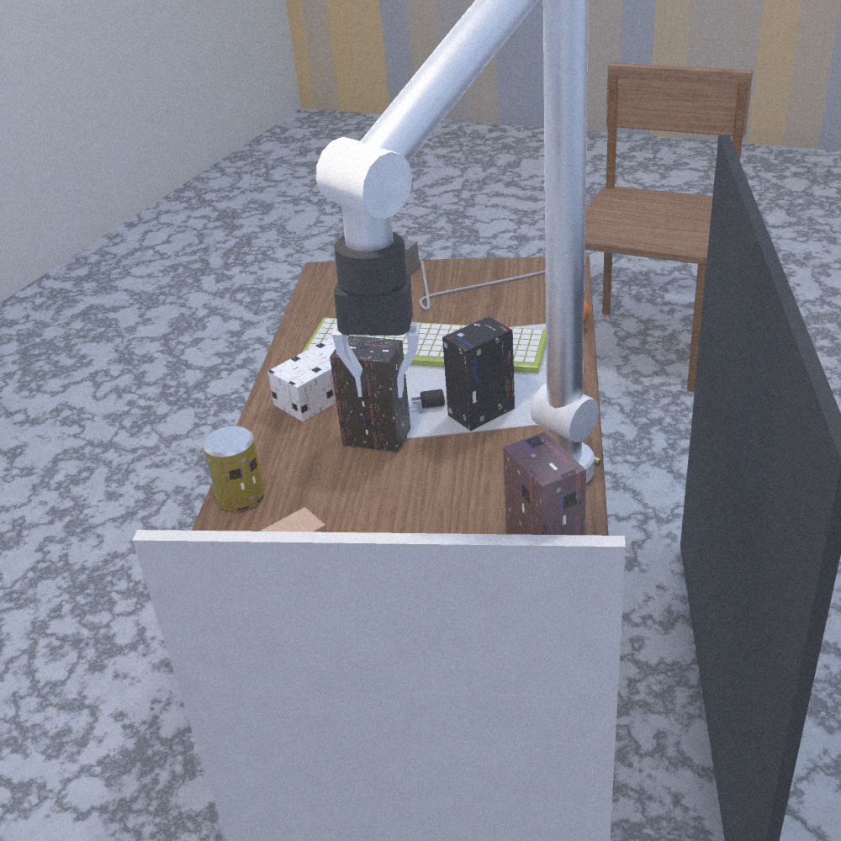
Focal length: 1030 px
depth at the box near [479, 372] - 5 feet.
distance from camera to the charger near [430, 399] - 6 feet.
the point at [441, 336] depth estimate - 6 feet.
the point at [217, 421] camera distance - 10 feet.
